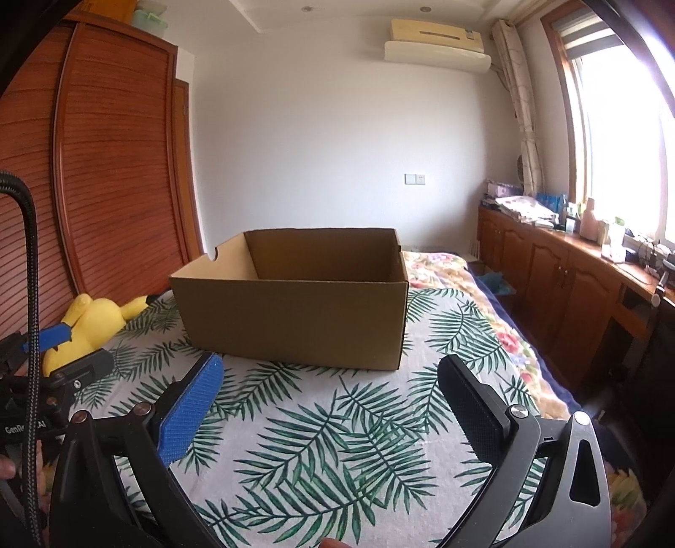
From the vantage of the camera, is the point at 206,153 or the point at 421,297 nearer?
the point at 421,297

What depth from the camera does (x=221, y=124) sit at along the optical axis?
180.4cm

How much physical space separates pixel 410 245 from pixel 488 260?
0.678 meters

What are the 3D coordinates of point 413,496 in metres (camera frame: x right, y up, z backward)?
(0.067, -0.177, -0.149)

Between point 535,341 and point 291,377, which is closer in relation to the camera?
point 291,377

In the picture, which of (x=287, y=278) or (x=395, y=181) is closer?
(x=287, y=278)

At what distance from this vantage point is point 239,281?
0.898ft

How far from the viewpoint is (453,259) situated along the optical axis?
1.285 metres

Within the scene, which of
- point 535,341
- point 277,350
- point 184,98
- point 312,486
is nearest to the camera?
point 312,486

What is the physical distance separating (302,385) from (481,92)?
2.425m

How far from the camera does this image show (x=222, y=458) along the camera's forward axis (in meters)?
0.190

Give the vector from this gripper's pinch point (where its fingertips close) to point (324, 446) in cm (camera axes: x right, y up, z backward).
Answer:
(-0.7, -12.0, -7.9)

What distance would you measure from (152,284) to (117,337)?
75.8cm

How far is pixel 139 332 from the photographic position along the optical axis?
1.259 ft

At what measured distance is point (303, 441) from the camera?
21.5cm

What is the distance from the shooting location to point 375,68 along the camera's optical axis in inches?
59.90

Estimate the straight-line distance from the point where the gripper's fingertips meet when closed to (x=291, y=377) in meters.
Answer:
0.196

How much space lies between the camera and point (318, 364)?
0.313m

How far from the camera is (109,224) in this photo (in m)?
0.718

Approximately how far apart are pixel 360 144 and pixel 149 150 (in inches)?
58.65

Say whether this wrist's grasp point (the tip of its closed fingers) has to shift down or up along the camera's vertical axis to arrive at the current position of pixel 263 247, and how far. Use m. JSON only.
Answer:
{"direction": "up", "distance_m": 0.102}

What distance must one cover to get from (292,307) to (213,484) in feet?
0.665

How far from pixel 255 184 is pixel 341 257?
6.003ft

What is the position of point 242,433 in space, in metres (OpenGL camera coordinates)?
(-0.089, -0.156, -0.219)

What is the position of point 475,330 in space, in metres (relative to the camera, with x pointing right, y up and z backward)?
(0.223, -0.078, -0.352)

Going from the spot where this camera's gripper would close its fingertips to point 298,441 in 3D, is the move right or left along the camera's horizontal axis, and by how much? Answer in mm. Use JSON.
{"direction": "left", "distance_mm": 32}

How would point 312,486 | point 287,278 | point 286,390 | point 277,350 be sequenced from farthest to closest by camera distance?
point 287,278 → point 277,350 → point 286,390 → point 312,486
